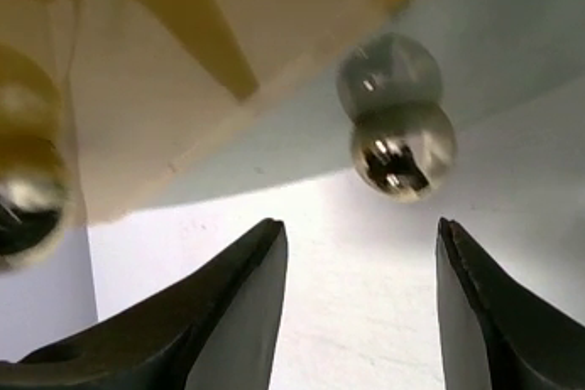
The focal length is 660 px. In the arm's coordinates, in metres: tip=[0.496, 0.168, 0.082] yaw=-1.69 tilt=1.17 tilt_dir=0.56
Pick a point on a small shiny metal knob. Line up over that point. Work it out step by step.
Small shiny metal knob: pixel (401, 144)
Going straight down, the gripper lands at: (560, 212)
Offset right in the picture ≈ 0.009 m (measured in the arm's xy plane; from this camera angle, the point appears left of the landing spot)
Offset up in the picture ≈ 0.021 m
Picture right, in the arm's axes = (cos(yaw), sin(yaw)) = (cos(-1.69), sin(-1.69)) = (-0.119, -0.993)
Picture up, in the arm's axes = (-sin(yaw), cos(yaw)) = (0.993, -0.119)
Move = offset right * picture right + offset up * picture up = 0.009 * (-0.119, -0.993) + 0.021 * (0.993, -0.119) = (0.020, -0.011) m
Goal = tip + move = (0.496, 0.168) + (0.020, -0.011) = (0.516, 0.157) m
Distance to move = sqrt(0.020^2 + (-0.011)^2) = 0.023 m
Lined up already (within 0.02 m)? 0.023 >= 0.02, so no
